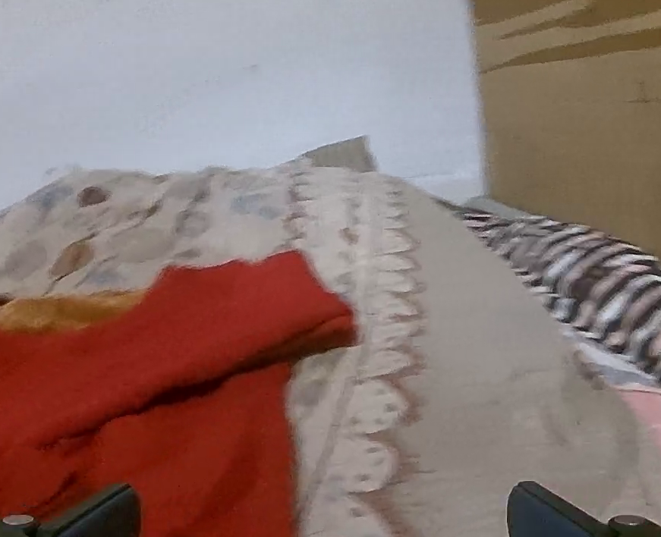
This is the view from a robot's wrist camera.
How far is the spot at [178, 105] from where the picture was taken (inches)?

~54.7 inches

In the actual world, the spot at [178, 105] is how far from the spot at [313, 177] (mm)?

~803 millimeters

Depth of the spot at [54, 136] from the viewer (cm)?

~136.9 centimeters

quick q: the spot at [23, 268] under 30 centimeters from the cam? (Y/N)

N

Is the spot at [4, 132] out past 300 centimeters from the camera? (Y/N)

N

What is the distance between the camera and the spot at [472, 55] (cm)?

~142.3 centimeters

